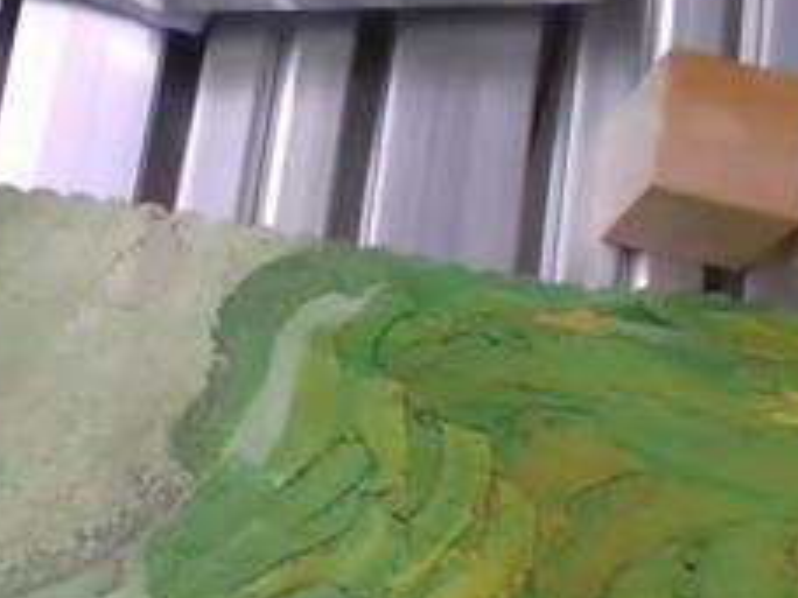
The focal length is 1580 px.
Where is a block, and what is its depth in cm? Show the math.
Location: (708, 138)
Edge pixels: (683, 260), (729, 62)
Size in pixels = √((729 − 683)² + (260 − 62)²) = 203 px
Physical size ≈ 4.0 cm
Distance = focal length × physical size / size in pixels = 1580 × 4.0 / 203 = 31.1 cm
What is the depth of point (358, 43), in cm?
34.2
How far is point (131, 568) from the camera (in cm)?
30.2
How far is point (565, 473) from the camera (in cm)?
31.5
